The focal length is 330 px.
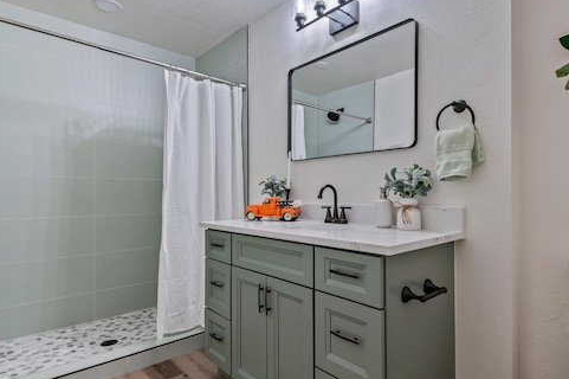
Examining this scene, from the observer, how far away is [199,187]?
8.05 feet

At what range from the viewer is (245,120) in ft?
8.62

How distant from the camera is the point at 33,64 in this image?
2.47m

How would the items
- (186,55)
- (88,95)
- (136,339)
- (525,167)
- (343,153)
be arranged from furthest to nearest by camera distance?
(186,55), (88,95), (136,339), (343,153), (525,167)

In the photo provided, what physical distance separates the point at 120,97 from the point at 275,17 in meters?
1.45

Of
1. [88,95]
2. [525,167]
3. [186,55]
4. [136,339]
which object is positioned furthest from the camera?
[186,55]

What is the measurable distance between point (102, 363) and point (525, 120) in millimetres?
2438

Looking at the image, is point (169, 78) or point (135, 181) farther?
point (135, 181)

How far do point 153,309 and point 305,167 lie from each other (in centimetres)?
191

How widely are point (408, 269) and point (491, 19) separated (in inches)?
41.0

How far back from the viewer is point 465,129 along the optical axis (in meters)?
1.27

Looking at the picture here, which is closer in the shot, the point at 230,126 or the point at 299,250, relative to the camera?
the point at 299,250

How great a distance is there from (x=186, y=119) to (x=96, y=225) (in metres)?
1.15

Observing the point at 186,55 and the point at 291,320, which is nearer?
the point at 291,320

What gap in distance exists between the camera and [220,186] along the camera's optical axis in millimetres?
2532

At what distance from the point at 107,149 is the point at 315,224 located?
1918mm

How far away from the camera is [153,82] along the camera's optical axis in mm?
2993

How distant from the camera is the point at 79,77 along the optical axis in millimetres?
2648

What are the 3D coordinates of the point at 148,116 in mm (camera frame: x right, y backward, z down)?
(-1183, -2974, -634)

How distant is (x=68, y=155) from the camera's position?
2591 mm

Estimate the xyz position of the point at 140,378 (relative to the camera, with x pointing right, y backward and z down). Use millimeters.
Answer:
(-830, -1920, 1094)

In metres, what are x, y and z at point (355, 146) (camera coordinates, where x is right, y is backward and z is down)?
(0.39, -1.78, -0.23)

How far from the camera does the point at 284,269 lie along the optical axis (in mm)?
1392
